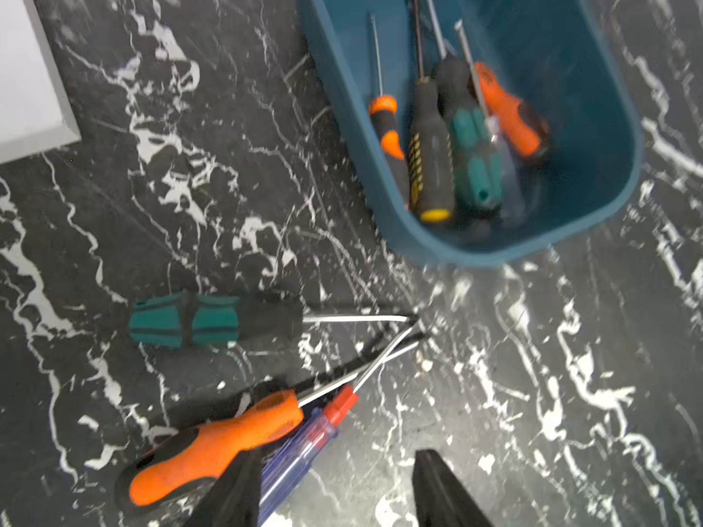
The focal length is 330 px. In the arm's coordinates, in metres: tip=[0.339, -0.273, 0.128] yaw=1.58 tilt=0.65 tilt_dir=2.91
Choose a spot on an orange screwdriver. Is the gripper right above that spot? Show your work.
Orange screwdriver: at (192, 458)
Spot straight below the gripper: (308, 401)
Offset right in the picture ≈ -0.061 m
Offset up in the picture ≈ -0.022 m
Picture right, in the arm's axes = (cos(yaw), sin(yaw)) = (cos(1.58), sin(1.58)) = (-0.009, 1.000)
Picture up, in the arm's axes = (-sin(yaw), cos(yaw)) = (-1.000, -0.009)
Move = offset right × picture right + offset up × picture up = -0.061 × (-0.009, 1.000) + (-0.022) × (-1.000, -0.009) = (0.023, -0.061) m
Goal = tip + move = (0.339, -0.273) + (0.023, -0.061) = (0.362, -0.334) m
Distance to move = √(0.023² + (-0.061)²) = 0.065 m
Lined up (within 0.02 m)? 0.065 ≥ 0.02, so no
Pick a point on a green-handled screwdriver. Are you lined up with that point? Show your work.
Green-handled screwdriver: at (476, 162)
Spot straight below the gripper: (308, 401)
Offset right in the picture ≈ 0.105 m
Offset up in the picture ≈ 0.141 m
Picture right, in the arm's axes = (cos(yaw), sin(yaw)) = (cos(1.58), sin(1.58)) = (-0.009, 1.000)
Picture up, in the arm's axes = (-sin(yaw), cos(yaw)) = (-1.000, -0.009)
Move = offset right × picture right + offset up × picture up = 0.105 × (-0.009, 1.000) + 0.141 × (-1.000, -0.009) = (-0.142, 0.104) m
Goal = tip + move = (0.339, -0.273) + (-0.142, 0.104) = (0.197, -0.169) m
Distance to move = √((-0.142)² + 0.104²) = 0.176 m
Lined up (within 0.02 m)? 0.176 ≥ 0.02, so no
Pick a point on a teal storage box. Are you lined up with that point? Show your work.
Teal storage box: at (535, 38)
Spot straight below the gripper: (308, 401)
Offset right in the picture ≈ 0.152 m
Offset up in the picture ≈ 0.228 m
Picture right, in the arm's axes = (cos(yaw), sin(yaw)) = (cos(1.58), sin(1.58)) = (-0.009, 1.000)
Picture up, in the arm's axes = (-sin(yaw), cos(yaw)) = (-1.000, -0.009)
Move = offset right × picture right + offset up × picture up = 0.152 × (-0.009, 1.000) + 0.228 × (-1.000, -0.009) = (-0.229, 0.150) m
Goal = tip + move = (0.339, -0.273) + (-0.229, 0.150) = (0.110, -0.123) m
Distance to move = √((-0.229)² + 0.150²) = 0.274 m
Lined up (within 0.02 m)? 0.274 ≥ 0.02, so no
